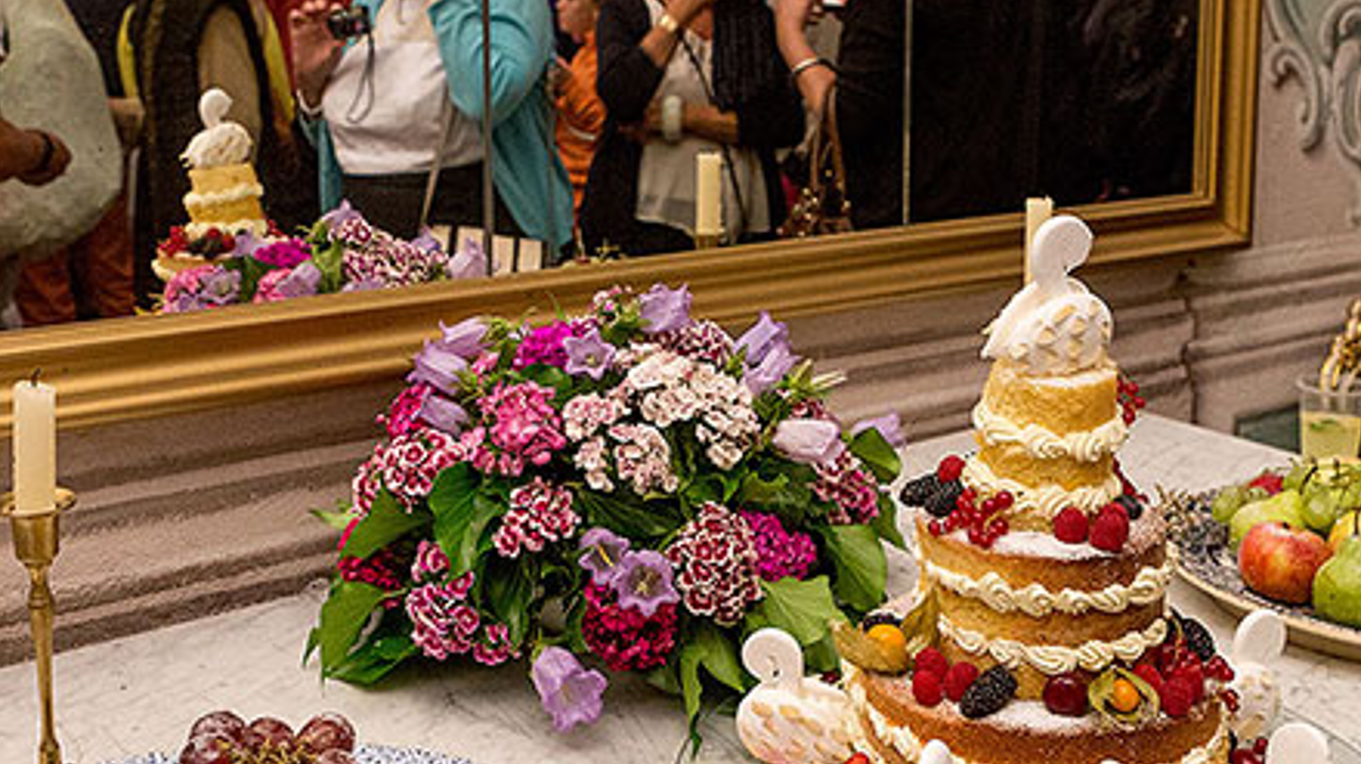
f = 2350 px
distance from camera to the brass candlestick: 4.9 feet.
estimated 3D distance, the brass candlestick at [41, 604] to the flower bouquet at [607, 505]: 1.3 feet.
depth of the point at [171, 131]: 5.7 feet.
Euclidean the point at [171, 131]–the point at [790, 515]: 1.8 feet.
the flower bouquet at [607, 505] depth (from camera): 5.5 feet.
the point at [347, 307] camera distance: 6.1 feet.
